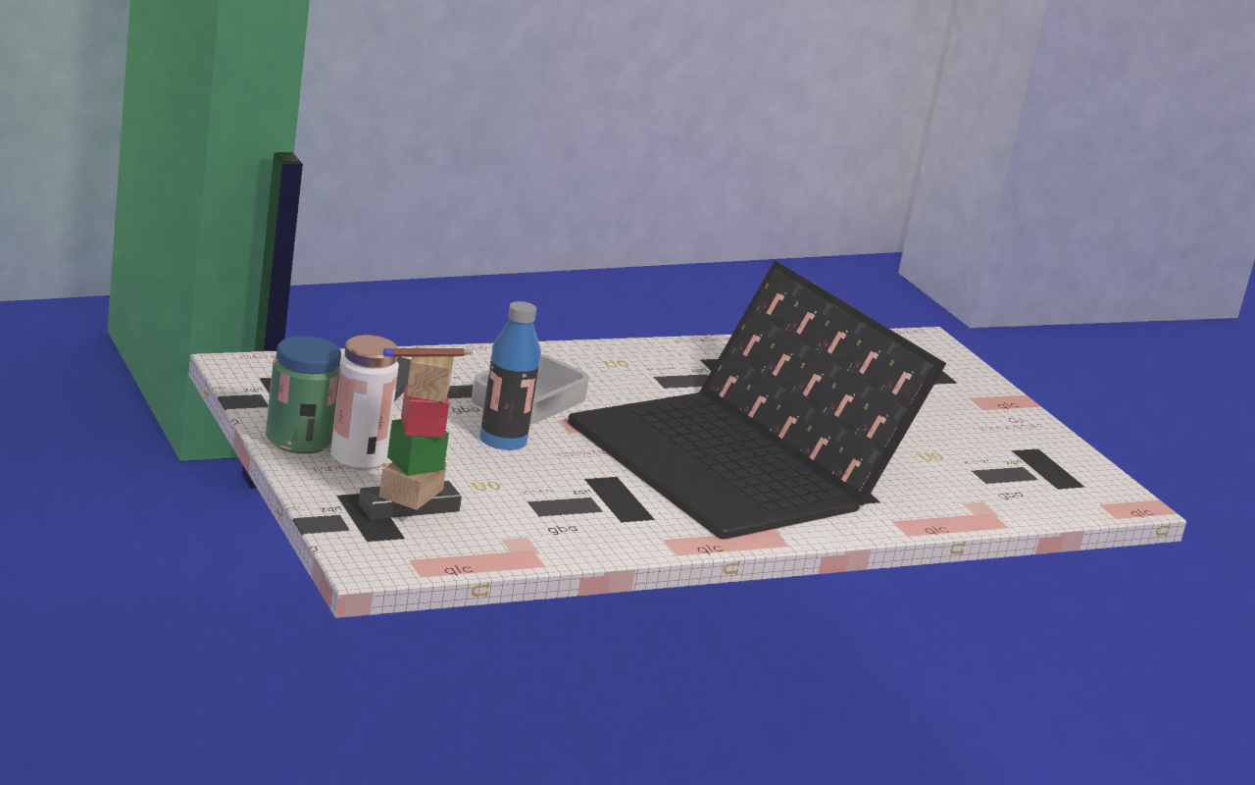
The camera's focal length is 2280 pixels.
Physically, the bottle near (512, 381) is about 0.17 metres in length.
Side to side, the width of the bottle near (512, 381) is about 0.05 metres.
